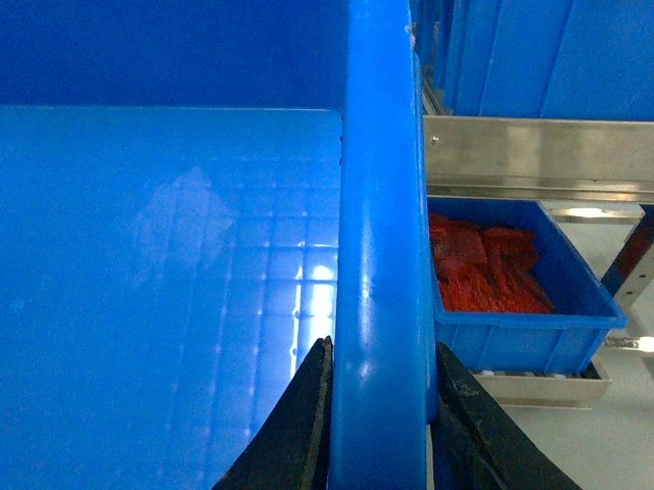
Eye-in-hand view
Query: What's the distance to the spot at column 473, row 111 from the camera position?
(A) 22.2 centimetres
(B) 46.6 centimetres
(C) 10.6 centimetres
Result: B
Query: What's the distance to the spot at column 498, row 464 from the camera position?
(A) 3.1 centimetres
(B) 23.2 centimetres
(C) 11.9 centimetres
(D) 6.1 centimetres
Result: D
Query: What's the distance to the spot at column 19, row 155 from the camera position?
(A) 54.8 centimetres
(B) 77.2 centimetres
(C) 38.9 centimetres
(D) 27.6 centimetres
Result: D
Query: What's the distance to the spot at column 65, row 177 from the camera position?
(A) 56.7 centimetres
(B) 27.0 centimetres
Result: B
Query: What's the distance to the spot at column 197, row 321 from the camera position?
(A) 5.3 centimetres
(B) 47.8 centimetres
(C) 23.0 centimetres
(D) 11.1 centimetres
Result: C
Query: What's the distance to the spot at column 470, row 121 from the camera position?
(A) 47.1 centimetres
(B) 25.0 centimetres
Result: A
